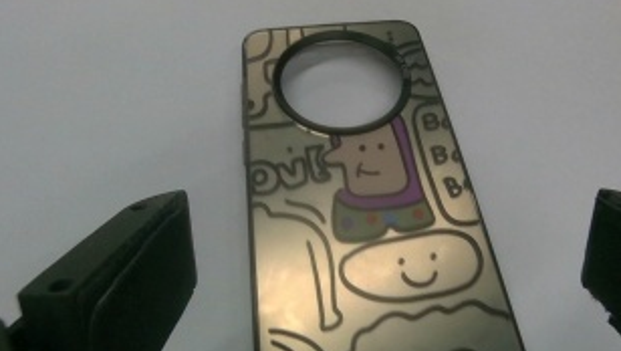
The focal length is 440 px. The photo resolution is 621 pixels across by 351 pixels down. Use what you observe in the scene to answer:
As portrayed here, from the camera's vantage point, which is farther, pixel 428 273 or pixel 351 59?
pixel 351 59

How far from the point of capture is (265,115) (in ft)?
0.559

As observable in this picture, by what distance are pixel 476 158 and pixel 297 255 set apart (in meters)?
0.086

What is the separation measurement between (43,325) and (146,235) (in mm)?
20

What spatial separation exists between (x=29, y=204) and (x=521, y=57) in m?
0.218

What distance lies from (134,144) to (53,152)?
0.104 ft

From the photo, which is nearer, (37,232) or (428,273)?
(428,273)

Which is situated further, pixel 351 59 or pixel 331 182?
pixel 351 59

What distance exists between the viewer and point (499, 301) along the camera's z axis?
0.428 ft

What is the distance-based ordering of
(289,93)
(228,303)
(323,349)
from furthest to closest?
(289,93)
(228,303)
(323,349)

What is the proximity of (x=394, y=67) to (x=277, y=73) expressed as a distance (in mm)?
55

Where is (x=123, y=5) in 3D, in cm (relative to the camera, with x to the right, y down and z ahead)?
(-9.3, -8.5, 22.7)

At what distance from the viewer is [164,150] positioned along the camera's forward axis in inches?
7.15

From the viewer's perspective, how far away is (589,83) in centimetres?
19.2

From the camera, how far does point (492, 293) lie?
13.2 cm

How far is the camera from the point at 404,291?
0.133 m

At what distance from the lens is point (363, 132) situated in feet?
0.542

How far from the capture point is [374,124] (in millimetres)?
167

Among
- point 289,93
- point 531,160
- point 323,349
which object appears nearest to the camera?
point 323,349

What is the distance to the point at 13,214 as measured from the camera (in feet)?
0.556

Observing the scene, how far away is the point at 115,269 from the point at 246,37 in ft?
0.481

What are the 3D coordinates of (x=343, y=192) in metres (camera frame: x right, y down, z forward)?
(0.012, 0.006, 0.152)

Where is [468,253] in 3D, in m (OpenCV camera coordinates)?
(0.052, 0.025, 0.139)
